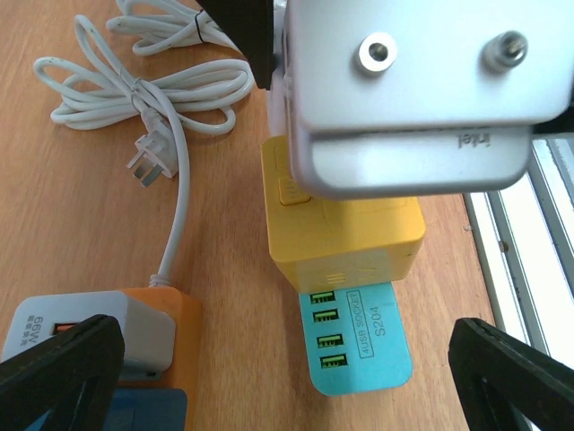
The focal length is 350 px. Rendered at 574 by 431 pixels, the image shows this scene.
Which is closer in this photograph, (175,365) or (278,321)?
(175,365)

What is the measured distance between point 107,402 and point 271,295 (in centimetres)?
13.4

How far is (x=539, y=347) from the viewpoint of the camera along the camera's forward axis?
0.607 ft

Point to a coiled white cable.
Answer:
(152, 85)

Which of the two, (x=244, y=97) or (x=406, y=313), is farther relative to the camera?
(x=244, y=97)

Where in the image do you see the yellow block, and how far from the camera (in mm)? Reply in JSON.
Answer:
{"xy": [345, 238], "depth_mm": 132}

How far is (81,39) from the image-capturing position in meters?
0.286

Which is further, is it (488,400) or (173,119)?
(173,119)

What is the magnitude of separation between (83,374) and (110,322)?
0.014m

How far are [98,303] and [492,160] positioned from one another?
14.8cm

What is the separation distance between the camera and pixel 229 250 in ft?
0.765

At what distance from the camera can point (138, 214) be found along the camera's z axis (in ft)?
0.835

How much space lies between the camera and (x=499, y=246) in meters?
0.211

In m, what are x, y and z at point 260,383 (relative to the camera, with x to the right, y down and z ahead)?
(-0.013, 0.096, 0.196)

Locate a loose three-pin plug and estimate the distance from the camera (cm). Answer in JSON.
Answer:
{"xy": [143, 166], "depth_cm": 25.5}

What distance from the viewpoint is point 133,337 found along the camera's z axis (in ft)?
0.470

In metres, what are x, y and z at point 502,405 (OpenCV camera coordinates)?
(0.050, 0.044, 0.080)

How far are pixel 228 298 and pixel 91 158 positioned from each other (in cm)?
16.9

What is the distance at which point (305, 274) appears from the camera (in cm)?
14.9

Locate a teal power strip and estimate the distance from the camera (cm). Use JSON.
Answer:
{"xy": [368, 346], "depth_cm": 16.8}

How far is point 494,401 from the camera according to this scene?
0.265ft
